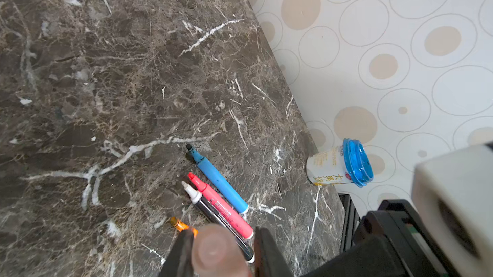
Query: How far does the arm still need to advance before the fingertips are even with the blue-lidded cup at pixel (x=329, y=167)? (Unit: centimeters) Digits only.
Result: 31.4
